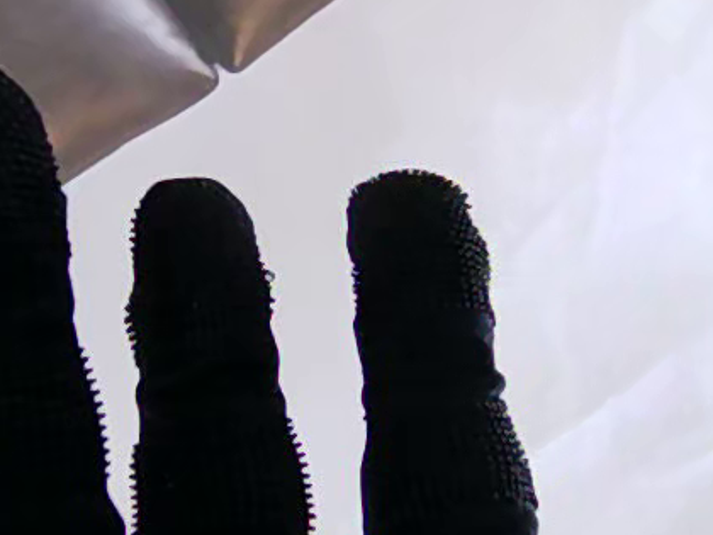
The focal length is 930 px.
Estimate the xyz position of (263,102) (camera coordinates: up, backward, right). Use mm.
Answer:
(103, -576, -59)

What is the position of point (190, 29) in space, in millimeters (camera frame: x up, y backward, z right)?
(146, -558, -102)

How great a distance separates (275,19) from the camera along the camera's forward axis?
1.911ft

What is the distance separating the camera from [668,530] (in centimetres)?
74.0

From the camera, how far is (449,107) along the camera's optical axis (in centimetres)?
64.4

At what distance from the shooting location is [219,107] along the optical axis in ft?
1.850

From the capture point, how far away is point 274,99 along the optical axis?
0.579 m

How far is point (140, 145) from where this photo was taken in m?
0.543

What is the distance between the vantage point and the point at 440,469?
108 millimetres

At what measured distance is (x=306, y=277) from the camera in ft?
1.931

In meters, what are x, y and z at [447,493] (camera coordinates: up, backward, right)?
(-0.025, -0.107, 0.009)

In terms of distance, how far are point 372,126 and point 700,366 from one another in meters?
0.333

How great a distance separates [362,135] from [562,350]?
22.1 cm

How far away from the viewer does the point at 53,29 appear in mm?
518
